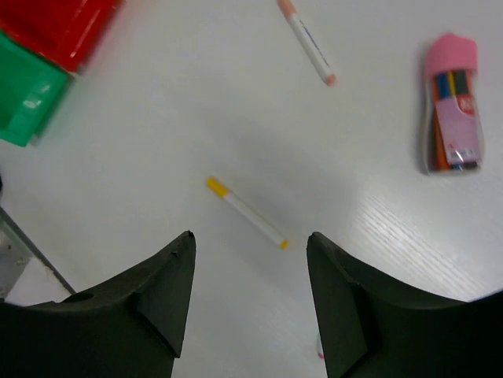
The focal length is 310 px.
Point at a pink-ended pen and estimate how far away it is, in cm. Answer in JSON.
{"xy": [302, 35], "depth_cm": 34.6}
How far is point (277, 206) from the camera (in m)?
0.355
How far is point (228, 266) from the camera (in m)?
0.369
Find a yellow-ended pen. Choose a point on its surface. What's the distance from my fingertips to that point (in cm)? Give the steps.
Where the fingertips would meet: pixel (251, 238), depth ≈ 14.9 cm
Yellow-ended pen: pixel (215, 185), depth ≈ 37.1 cm
Ahead = object depth - fingertip depth = 37.1 - 14.9 = 22.2 cm
Right of the fingertips ≈ -4.7 cm
Down from the fingertips ≈ -3.0 cm
Distance = sqrt(ahead^2 + right^2 + down^2) = sqrt(22.2^2 + (-4.7)^2 + (-3.0)^2) = 22.9 cm
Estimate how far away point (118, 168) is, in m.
0.414
